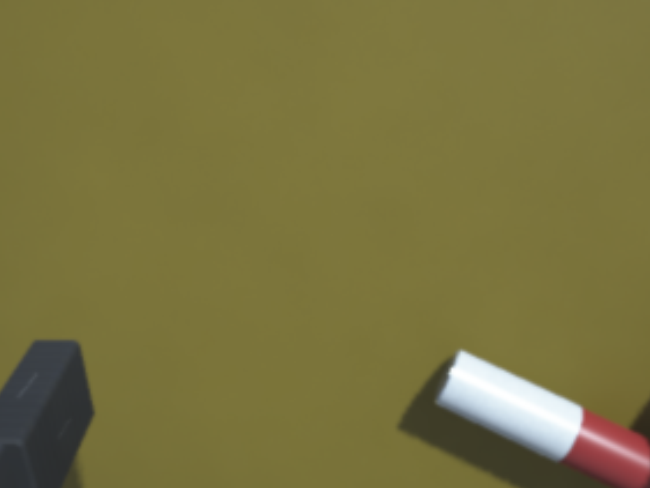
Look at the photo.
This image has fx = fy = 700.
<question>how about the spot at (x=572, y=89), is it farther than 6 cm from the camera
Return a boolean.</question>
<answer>true</answer>
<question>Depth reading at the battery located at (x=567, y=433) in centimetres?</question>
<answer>11.8</answer>
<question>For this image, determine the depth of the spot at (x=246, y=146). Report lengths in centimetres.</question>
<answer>12.8</answer>
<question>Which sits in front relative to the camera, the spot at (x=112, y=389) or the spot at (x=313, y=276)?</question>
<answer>spot at (x=313, y=276)</answer>
